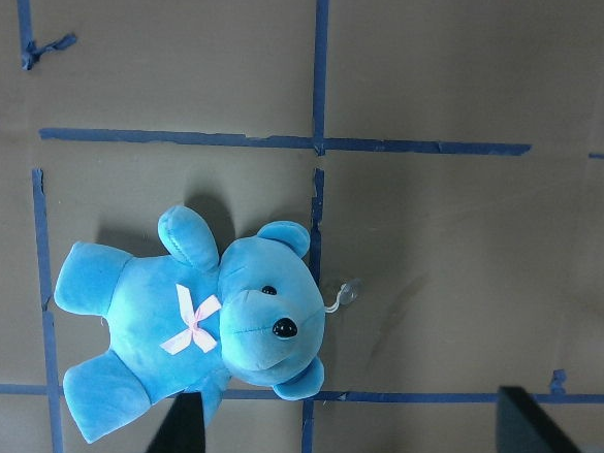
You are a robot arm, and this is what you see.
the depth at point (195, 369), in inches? 15.4in
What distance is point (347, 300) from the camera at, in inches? 17.3in
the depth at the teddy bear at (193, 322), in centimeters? 37.8cm
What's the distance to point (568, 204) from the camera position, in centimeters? 42.4cm
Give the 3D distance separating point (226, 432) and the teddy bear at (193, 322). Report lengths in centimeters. 15.4cm
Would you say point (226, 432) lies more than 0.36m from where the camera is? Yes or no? yes
